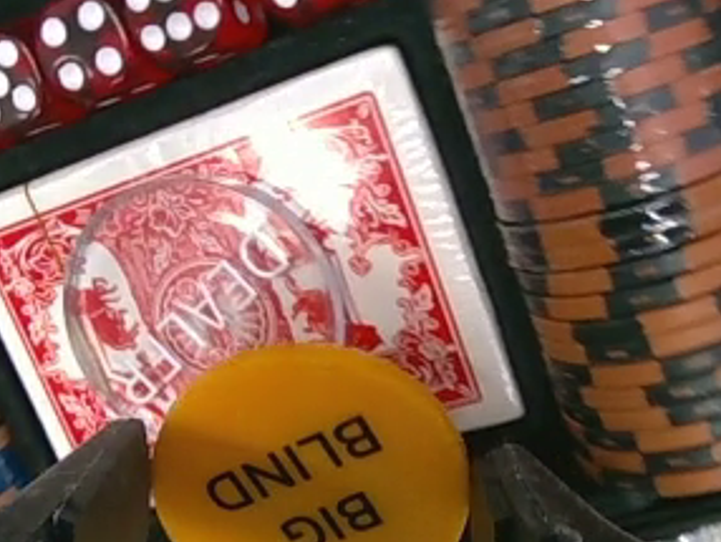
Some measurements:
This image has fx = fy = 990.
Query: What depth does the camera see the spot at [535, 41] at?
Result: 129 millimeters.
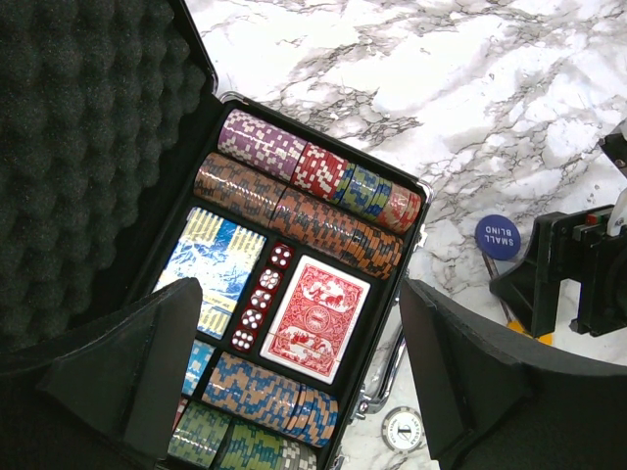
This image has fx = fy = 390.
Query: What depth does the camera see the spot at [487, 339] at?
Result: 85 millimeters.
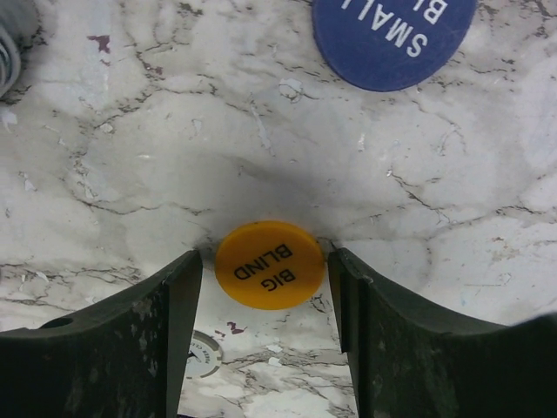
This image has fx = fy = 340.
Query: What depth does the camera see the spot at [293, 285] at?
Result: 152 millimeters.
